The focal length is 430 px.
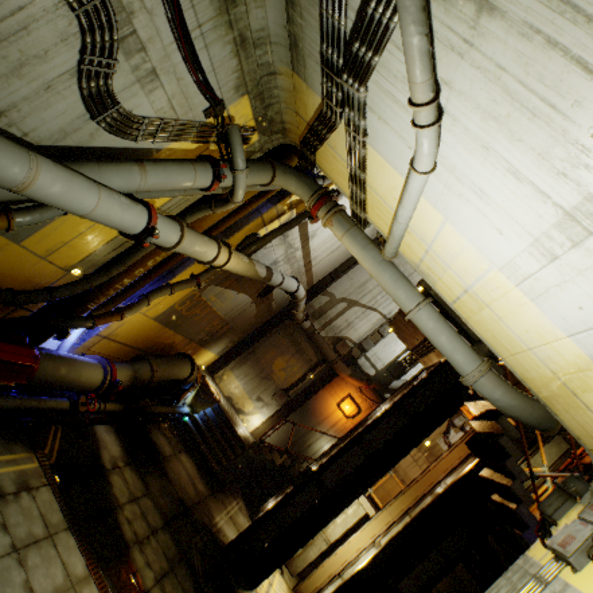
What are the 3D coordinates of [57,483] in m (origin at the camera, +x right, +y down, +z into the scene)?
(-4.00, 3.07, 7.48)

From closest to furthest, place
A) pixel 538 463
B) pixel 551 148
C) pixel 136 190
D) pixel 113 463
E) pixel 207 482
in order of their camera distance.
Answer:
1. pixel 551 148
2. pixel 136 190
3. pixel 113 463
4. pixel 538 463
5. pixel 207 482

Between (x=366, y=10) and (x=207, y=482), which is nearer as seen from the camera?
(x=366, y=10)

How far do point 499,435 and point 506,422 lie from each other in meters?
0.38

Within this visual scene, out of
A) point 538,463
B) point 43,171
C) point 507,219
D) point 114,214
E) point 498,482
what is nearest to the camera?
point 43,171

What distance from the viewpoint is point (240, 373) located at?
65.1ft

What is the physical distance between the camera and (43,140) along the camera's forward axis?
17.9 ft

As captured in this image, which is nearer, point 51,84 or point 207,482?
point 51,84

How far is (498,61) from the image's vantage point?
3.48 metres

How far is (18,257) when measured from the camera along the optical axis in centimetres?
691

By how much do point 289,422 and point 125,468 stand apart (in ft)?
32.6

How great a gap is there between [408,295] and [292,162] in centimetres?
395

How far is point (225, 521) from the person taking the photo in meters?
13.6

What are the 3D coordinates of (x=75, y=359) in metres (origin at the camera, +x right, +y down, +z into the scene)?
(-4.60, 1.27, 9.05)

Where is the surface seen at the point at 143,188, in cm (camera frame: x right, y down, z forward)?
(-233, -165, 635)

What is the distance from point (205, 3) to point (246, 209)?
18.3 feet

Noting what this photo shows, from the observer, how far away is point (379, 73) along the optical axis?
4.90 meters

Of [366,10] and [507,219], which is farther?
[507,219]

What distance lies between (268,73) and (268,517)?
10915 millimetres

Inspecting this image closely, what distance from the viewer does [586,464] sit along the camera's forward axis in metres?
15.5

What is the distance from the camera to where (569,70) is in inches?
120

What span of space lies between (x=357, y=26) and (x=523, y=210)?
2.77 m

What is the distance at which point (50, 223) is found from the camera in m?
6.75
